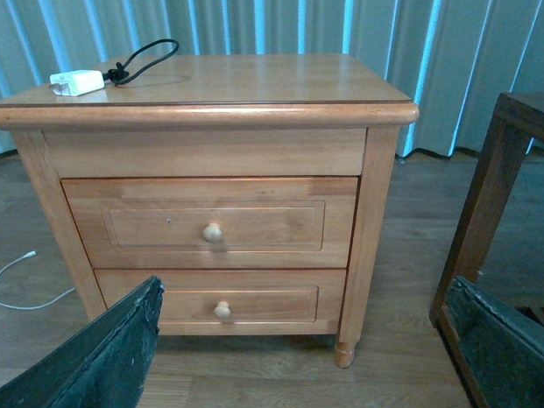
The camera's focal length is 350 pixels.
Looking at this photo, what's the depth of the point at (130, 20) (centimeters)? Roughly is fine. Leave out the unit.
127
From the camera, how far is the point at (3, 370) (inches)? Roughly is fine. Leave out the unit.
27
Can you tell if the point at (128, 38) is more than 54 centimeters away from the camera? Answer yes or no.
Yes
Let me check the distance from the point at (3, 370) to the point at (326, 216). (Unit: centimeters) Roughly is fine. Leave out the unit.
71
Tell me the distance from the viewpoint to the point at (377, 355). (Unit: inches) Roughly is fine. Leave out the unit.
27
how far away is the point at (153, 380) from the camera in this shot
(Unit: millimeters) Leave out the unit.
650
